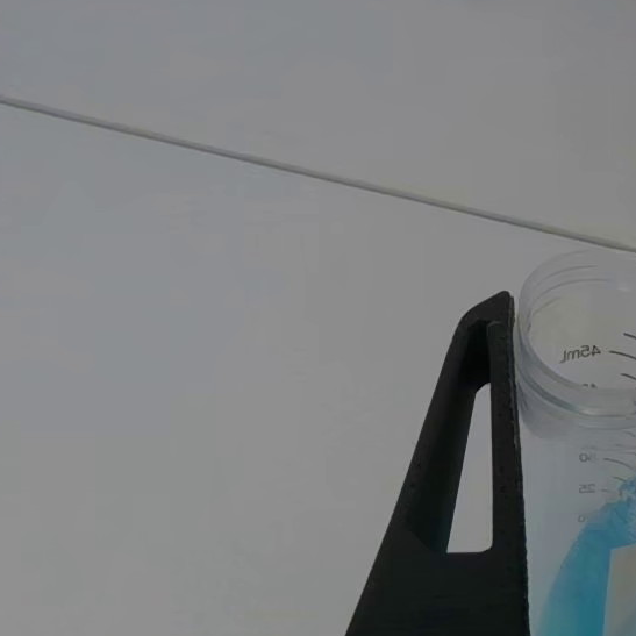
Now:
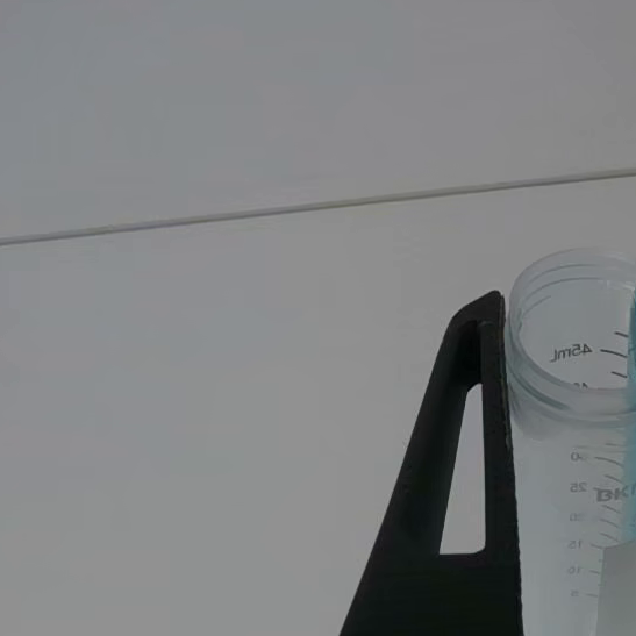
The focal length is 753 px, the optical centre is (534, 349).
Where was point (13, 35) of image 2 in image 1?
out of view
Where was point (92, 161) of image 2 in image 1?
[27, 32]
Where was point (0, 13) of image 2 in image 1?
out of view
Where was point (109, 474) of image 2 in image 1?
out of view
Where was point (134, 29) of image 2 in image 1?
out of view
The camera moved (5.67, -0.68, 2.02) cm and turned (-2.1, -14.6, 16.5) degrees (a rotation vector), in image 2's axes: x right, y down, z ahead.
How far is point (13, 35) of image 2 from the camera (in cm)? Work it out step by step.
Match in image 1: out of view, so can't triangulate
Depth by eye ≈ 48.4 cm
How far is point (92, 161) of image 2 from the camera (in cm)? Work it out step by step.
Match in image 1: (27, 32)
Lens distortion: too large to triangulate
Depth by eye ≈ 45.3 cm
